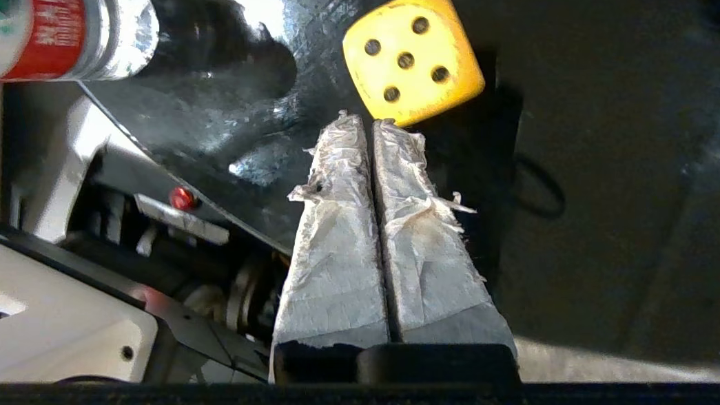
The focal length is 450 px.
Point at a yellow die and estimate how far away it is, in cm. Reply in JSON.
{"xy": [413, 69], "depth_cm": 19.1}
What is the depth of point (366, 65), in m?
0.197
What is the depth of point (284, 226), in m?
0.274
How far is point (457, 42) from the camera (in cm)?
18.5
